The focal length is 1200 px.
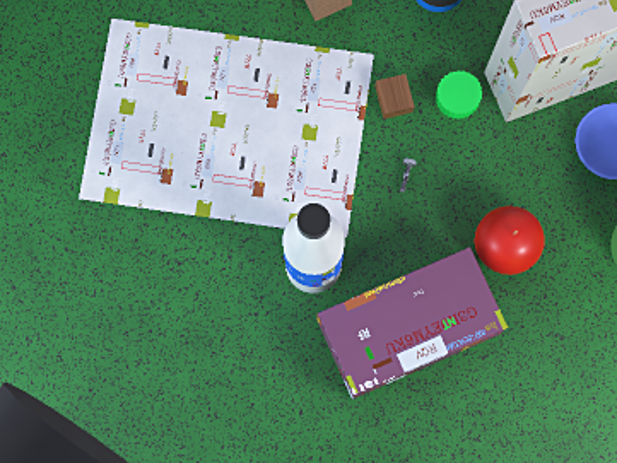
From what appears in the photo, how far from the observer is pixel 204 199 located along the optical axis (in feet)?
4.322

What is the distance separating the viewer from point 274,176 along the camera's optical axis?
1322mm

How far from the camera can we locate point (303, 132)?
52.47 inches

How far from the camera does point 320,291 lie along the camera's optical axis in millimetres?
1289

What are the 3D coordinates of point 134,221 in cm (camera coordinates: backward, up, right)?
(-131.3, 1.1, -19.0)

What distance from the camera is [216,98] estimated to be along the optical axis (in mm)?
1341

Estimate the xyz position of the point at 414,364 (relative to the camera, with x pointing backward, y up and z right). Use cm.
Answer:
(-121.8, -13.6, 10.8)

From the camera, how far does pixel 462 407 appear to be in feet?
4.164

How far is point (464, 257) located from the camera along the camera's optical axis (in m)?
1.241

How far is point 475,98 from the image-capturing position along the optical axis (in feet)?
4.335
